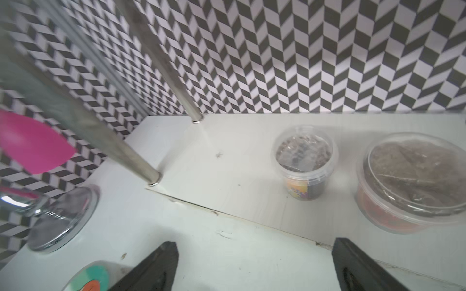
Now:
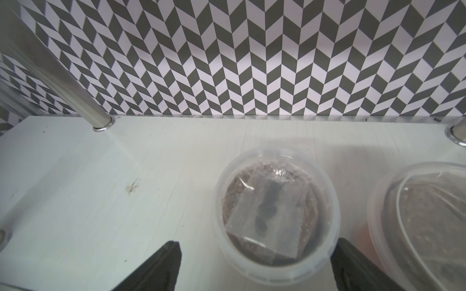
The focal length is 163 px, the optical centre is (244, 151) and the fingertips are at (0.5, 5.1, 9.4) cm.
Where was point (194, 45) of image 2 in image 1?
[255, 63]
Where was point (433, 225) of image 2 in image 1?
[389, 162]
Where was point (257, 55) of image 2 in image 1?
[301, 66]
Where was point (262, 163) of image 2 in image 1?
[297, 134]
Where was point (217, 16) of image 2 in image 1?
[273, 42]
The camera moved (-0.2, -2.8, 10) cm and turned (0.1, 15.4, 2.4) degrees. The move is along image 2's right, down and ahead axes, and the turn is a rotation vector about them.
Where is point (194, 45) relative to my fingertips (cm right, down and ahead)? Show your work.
In image 1: (255, 63)
Lens distortion: small
With the camera's turn undone = (255, 63) rotated by (-0.1, -15.4, -2.4) degrees = (207, 62)
Shift in y = 62 − 45 = 17 px
Pixels from centre = 62 − 151 = -89 px
Depth = (focal length × move down − pixels from centre × move ahead) ÷ shift = (163 × (-2.8) − (-89) × 10) ÷ 17 = (-456.4 − (-890)) ÷ 17 = 433.6 ÷ 17 = 25.5 cm
Right of the camera ≈ -7.9 cm
Down from the camera ≈ -15.6 cm
Offset = (right, down, depth) − fingertips = (-7.9, -15.6, 25.5) − (0.5, 5.1, 9.4) = (-8.4, -20.7, 16.1) cm
Between the fingers? no
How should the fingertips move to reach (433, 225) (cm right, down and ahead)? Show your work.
In image 1: (389, 162)
Lens distortion: small
With the camera's turn undone = (389, 162) rotated by (-0.1, -15.4, -2.4) degrees = (325, 156)
Shift in x = 325 − 433 = -108 px
Pixels from centre = 325 − 244 = 81 px
Depth = (focal length × move right − pixels from centre × move ahead) ÷ shift = (163 × (-0.2) − 81 × 10) ÷ (-108) = (-32.6 − 810) ÷ (-108) = -842.6 ÷ (-108) = 7.8 cm
Right of the camera ≈ 9.1 cm
Down from the camera ≈ 3.3 cm
Offset = (right, down, depth) − fingertips = (9.1, 3.3, 7.8) − (0.5, 5.1, 9.4) = (8.6, -1.8, -1.6) cm
Between the fingers? no
